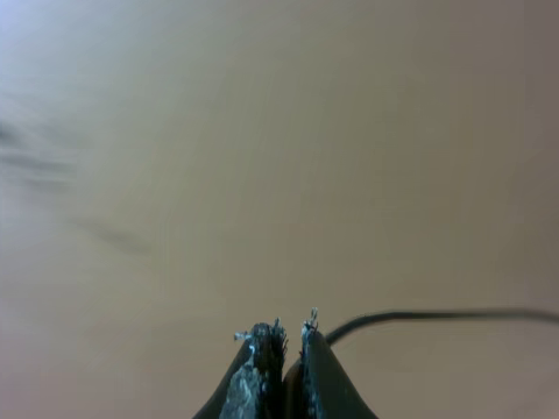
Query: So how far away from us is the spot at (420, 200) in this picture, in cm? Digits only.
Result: 35
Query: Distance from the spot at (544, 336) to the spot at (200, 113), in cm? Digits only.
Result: 42
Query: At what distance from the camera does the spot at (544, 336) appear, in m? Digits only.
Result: 0.39
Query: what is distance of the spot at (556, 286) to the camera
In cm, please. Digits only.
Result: 36
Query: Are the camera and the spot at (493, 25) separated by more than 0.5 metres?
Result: nope
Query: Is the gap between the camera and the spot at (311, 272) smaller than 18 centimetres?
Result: nope
